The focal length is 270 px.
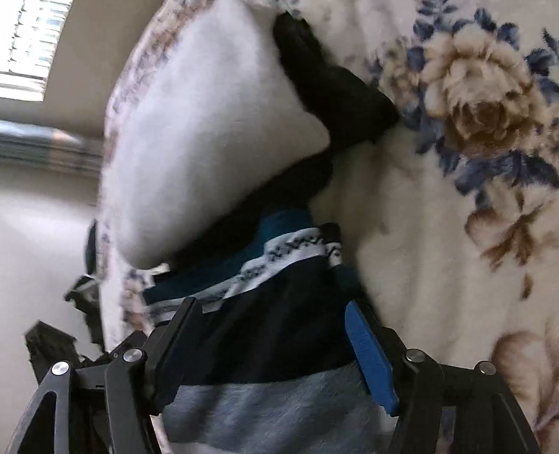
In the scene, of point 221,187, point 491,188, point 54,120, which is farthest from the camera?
point 54,120

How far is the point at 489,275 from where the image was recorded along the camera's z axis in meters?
0.137

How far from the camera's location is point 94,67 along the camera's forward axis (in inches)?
40.74

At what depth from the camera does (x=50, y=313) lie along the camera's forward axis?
1243 mm

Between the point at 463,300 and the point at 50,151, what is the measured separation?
7.023 feet

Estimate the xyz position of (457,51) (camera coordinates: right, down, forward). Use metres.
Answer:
(0.158, -0.156, 0.156)

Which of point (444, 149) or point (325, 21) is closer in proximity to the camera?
point (444, 149)

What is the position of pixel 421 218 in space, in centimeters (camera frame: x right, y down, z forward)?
(10.6, -0.7, 17.9)

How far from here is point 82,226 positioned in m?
1.663

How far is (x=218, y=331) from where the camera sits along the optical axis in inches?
8.03

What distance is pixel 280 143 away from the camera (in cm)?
18.8

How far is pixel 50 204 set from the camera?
4.920 ft

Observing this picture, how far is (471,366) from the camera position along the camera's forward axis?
0.132m

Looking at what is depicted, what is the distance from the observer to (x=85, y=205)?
5.699 feet

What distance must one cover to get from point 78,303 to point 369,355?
1708 millimetres

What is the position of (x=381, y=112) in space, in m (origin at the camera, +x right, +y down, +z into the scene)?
(0.081, -0.091, 0.186)

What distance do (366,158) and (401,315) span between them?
13.0 centimetres

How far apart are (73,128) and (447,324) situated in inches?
83.63

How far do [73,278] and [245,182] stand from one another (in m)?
1.972

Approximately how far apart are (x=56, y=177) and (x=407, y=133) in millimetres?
2282

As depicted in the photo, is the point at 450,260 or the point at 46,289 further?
the point at 46,289

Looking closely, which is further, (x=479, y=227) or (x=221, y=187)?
(x=221, y=187)

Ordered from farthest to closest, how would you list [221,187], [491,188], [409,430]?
1. [221,187]
2. [491,188]
3. [409,430]
